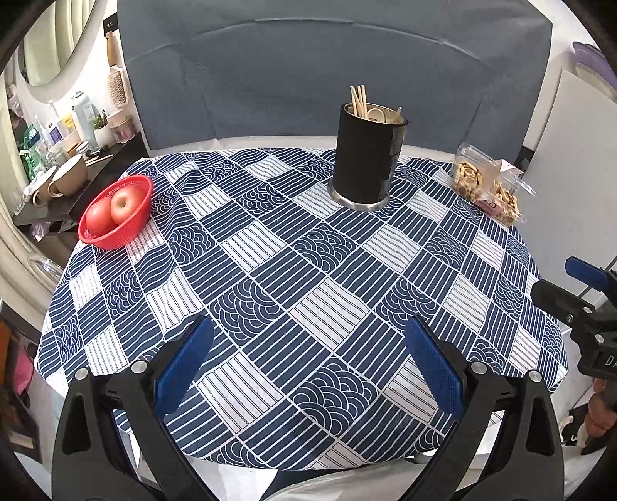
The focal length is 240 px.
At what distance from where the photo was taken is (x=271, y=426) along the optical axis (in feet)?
0.649

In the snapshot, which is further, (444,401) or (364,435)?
(364,435)

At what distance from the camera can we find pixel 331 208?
401 millimetres

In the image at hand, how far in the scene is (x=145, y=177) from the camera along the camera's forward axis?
0.369m

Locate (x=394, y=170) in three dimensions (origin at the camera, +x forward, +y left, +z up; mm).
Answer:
(363, -145, 135)

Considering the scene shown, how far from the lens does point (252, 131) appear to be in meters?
0.553

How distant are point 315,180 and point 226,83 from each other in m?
0.336

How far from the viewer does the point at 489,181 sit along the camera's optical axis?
1.463 feet

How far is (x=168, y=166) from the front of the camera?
0.480 m

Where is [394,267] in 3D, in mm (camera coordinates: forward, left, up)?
(329, -126, -24)

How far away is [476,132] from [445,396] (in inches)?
28.23

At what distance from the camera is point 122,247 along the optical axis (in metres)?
0.334

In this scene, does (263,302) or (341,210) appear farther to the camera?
(341,210)

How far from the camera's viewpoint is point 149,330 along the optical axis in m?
0.253

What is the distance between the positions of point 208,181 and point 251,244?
206 mm

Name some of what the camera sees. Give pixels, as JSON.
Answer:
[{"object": "cluttered shelf", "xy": [77, 154]}]

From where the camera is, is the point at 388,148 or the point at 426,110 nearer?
the point at 388,148

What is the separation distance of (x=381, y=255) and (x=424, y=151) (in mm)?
415
